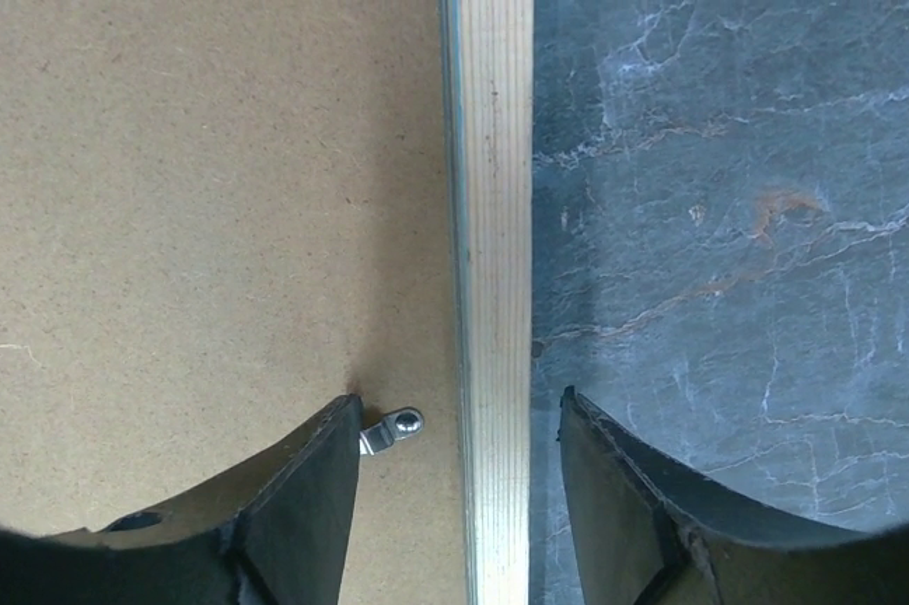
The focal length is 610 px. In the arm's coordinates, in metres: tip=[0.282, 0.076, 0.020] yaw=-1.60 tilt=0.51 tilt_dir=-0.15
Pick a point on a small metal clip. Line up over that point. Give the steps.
Small metal clip: at (401, 423)
Spot straight below the gripper: (458, 400)
Offset right in the picture ≈ -0.015 m
Offset up in the picture ≈ -0.007 m
Picture right, in the arm's axes = (cos(yaw), sin(yaw)) = (cos(-1.60), sin(-1.60)) = (-0.029, -1.000)
Picture up, in the arm's axes = (-sin(yaw), cos(yaw)) = (1.000, -0.029)
Move = offset right × picture right + offset up × picture up = -0.015 × (-0.029, -1.000) + (-0.007) × (1.000, -0.029) = (-0.007, 0.015) m
Target = tip + move = (0.282, 0.076) + (-0.007, 0.015) = (0.275, 0.091) m
Length of the move = √((-0.007)² + 0.015²) = 0.017 m
Lined up before the move (within 0.02 m)? 0.017 < 0.02, so yes
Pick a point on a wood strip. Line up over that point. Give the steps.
Wood strip: at (483, 189)
Spot straight below the gripper: (458, 400)
Offset right in the picture ≈ 0.005 m
Offset up in the picture ≈ 0.052 m
Picture right, in the arm's axes = (cos(yaw), sin(yaw)) = (cos(-1.60), sin(-1.60)) = (-0.029, -1.000)
Picture up, in the arm's axes = (-sin(yaw), cos(yaw)) = (1.000, -0.029)
Move = offset right × picture right + offset up × picture up = 0.005 × (-0.029, -1.000) + 0.052 × (1.000, -0.029) = (0.052, -0.007) m
Target = tip + move = (0.282, 0.076) + (0.052, -0.007) = (0.334, 0.069) m
Length of the move = √(0.052² + (-0.007)²) = 0.052 m
Lined up before the move (within 0.02 m)? 0.052 ≥ 0.02, so no
